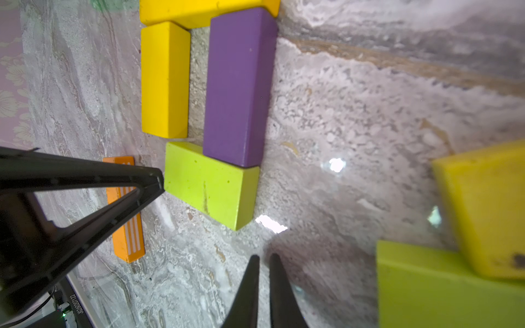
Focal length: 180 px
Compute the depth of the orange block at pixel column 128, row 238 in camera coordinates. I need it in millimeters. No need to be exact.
About 162 millimetres
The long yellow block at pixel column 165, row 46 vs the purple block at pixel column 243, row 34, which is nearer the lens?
The purple block
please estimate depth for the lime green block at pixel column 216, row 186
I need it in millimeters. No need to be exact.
About 93 millimetres
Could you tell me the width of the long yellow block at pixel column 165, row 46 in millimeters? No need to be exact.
About 32 millimetres
